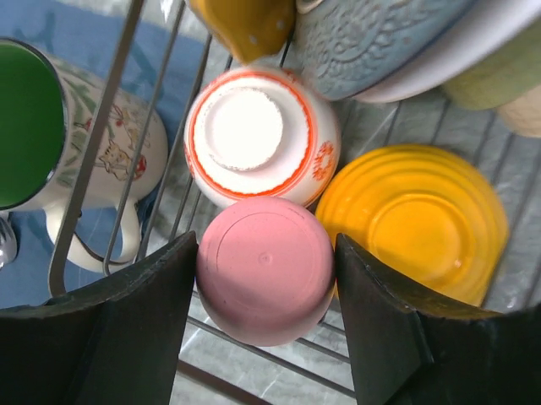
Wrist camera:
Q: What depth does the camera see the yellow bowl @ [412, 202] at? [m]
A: 0.185
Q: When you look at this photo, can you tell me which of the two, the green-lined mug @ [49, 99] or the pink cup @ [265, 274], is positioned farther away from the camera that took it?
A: green-lined mug
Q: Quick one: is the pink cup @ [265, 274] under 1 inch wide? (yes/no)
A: no
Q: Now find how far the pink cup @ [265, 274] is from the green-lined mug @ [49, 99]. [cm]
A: 18.8
